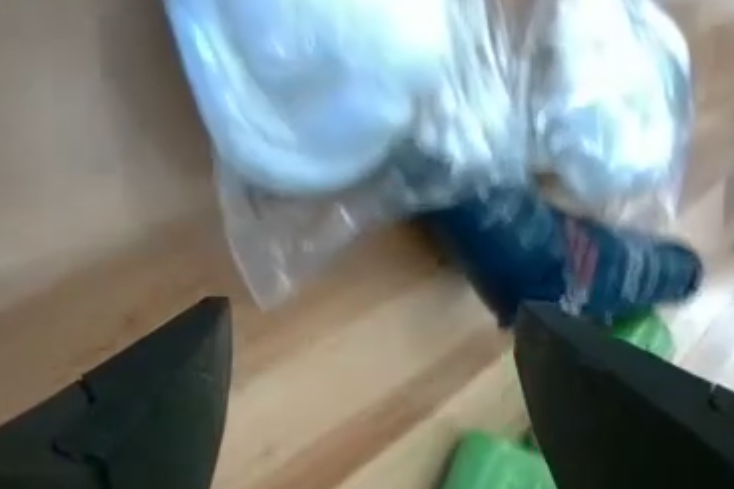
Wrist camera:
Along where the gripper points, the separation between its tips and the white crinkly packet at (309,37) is 20 millimeters.
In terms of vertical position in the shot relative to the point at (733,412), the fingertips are further up.
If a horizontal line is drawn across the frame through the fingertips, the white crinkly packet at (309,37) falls above it.
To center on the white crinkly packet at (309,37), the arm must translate left.
